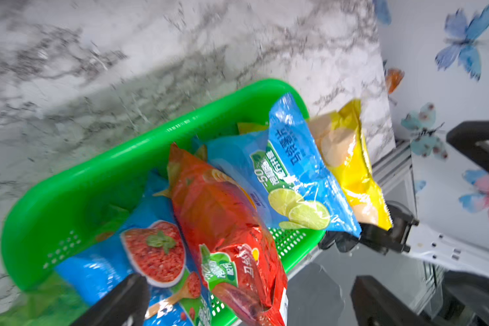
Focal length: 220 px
In this image, the red potato chips bag seen at (230, 243) sits on the gripper's left.
For the jaws to reach the yellow bag seen at (336, 127), they need to travel 4 in right, 0 in up and 7 in forward.
In the photo, the bright green basket seen at (64, 211) is found to the left of the gripper.
From the look of it, the bright green basket seen at (64, 211) is 11 in from the camera.
